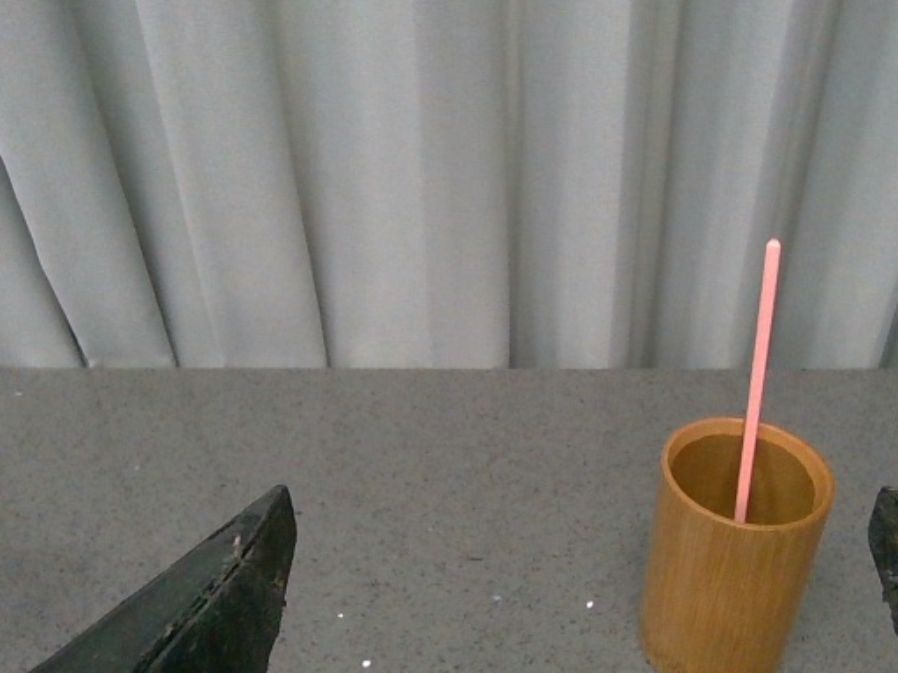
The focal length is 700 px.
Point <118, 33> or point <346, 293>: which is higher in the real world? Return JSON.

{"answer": "point <118, 33>"}

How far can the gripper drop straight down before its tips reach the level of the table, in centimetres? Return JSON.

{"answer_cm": 28.3}

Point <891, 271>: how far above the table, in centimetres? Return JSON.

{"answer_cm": 9.7}

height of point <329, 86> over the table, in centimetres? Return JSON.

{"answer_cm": 24.9}

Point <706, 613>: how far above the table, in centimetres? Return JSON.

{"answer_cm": 6.6}

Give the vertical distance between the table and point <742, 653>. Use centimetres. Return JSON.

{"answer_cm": 4.0}

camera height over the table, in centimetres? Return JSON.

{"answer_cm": 35.4}

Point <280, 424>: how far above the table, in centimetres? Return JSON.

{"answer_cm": 0.0}

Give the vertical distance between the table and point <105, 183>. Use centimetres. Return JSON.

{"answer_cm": 17.9}

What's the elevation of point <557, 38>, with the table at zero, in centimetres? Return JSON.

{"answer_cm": 28.3}

